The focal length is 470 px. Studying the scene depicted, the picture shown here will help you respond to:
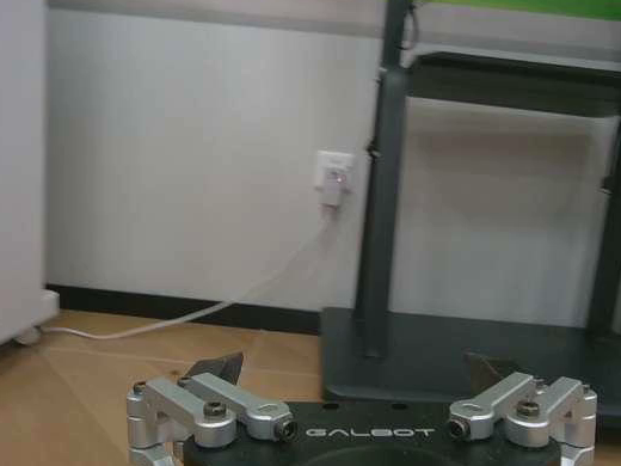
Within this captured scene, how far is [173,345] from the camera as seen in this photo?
97.8 cm

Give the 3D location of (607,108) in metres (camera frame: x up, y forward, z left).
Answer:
(0.250, 0.912, -0.592)

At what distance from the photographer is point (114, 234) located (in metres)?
1.131

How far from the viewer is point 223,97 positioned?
1082mm

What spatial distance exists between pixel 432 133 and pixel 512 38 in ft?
0.872

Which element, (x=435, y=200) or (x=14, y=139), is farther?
(x=435, y=200)

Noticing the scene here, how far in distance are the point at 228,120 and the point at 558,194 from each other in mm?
776

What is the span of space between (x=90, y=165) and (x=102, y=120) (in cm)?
10.9

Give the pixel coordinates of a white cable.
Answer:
[177, 320]

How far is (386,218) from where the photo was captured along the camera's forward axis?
30.93 inches

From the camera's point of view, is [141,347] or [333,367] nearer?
[333,367]

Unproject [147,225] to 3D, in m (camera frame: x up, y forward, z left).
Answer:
(0.017, 1.125, 0.385)

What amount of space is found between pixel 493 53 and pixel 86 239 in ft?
3.385

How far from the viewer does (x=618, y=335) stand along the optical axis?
3.301ft

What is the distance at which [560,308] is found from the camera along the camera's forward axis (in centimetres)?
108.0

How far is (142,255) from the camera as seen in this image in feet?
3.718

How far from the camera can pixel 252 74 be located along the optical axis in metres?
1.072

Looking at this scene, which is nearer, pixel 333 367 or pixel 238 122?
pixel 333 367
